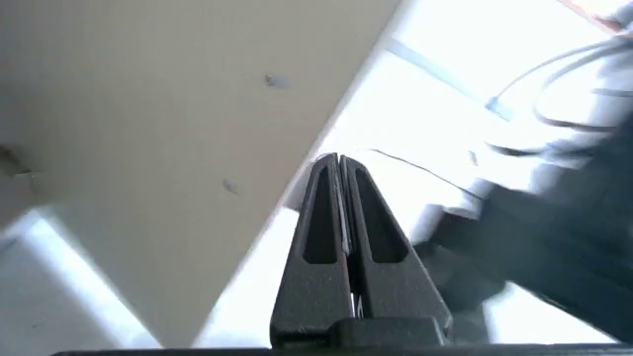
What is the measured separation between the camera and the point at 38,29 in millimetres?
347

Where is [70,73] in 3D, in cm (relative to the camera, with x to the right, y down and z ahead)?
(-29.3, -13.0, 38.1)

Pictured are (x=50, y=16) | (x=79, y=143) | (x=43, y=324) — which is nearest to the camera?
(x=50, y=16)

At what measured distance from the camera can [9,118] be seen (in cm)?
44.6

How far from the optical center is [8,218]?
0.56m

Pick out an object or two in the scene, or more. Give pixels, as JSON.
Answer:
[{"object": "pale door panel", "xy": [178, 118]}]

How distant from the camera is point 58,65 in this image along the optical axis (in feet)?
1.23

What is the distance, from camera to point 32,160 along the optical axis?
510mm

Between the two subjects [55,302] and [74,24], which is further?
[55,302]

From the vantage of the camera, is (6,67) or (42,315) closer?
(6,67)

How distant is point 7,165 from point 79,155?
16.5cm

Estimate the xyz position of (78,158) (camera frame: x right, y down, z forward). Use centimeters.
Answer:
(-35.9, -3.5, 48.2)

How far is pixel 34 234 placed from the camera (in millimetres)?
658

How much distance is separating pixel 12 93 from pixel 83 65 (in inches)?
5.20

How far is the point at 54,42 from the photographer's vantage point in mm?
355

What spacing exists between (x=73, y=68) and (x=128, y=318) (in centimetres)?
50.1

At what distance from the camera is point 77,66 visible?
1.224 feet

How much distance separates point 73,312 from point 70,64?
49.1cm
